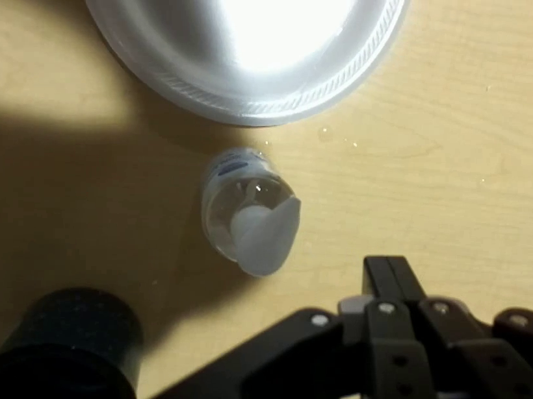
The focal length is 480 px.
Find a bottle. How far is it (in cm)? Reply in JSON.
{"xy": [251, 203], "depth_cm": 25.6}
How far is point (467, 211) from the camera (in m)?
0.424
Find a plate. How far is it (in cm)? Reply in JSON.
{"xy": [251, 62], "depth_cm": 33.7}
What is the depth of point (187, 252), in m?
0.379
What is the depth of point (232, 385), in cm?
9.6
